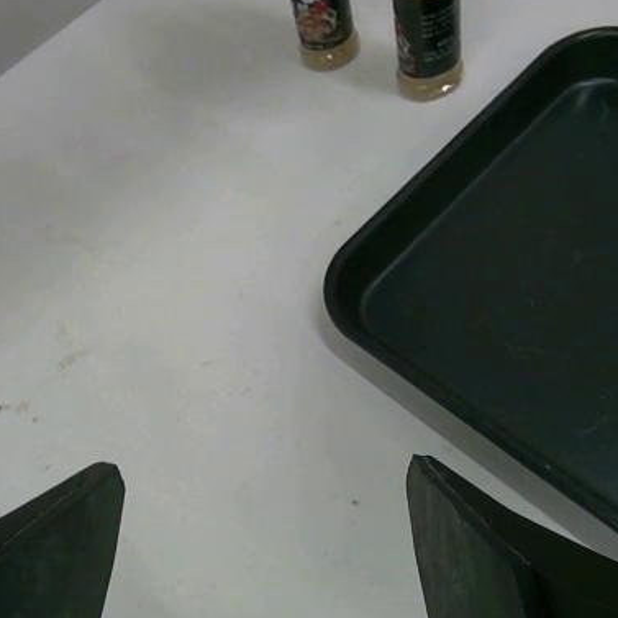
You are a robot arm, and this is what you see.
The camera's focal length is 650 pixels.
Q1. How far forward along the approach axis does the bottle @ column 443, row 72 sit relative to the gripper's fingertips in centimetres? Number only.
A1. 30.6

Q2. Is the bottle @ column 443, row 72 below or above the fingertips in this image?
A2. above

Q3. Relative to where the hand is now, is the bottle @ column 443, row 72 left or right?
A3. right

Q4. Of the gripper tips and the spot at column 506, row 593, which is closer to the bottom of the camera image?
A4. the spot at column 506, row 593

